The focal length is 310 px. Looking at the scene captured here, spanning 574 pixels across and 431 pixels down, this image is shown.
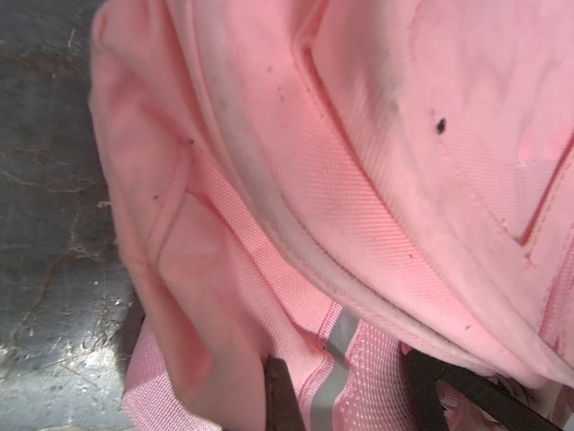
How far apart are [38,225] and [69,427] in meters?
0.071

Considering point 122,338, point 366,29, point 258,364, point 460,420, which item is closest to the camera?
point 366,29

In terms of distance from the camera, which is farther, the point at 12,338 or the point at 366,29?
the point at 12,338

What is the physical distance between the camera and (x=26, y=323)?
96 millimetres

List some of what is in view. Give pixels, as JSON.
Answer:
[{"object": "pale pink fabric backpack", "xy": [399, 134]}]

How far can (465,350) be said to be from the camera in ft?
0.374

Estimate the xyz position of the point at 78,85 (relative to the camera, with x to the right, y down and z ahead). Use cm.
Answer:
(-6.7, -3.9, 9.4)

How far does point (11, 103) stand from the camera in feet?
0.279

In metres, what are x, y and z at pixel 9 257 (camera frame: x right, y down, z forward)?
(-0.086, 0.012, 0.090)

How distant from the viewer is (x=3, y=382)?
9.5 centimetres

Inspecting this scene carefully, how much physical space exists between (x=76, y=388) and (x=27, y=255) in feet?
0.161

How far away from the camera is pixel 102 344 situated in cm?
11.0

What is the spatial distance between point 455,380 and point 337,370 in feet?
0.147

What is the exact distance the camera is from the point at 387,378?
135 millimetres

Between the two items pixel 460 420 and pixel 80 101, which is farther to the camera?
pixel 460 420

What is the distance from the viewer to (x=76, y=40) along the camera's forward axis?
0.300 feet

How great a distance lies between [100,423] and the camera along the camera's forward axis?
0.375 ft
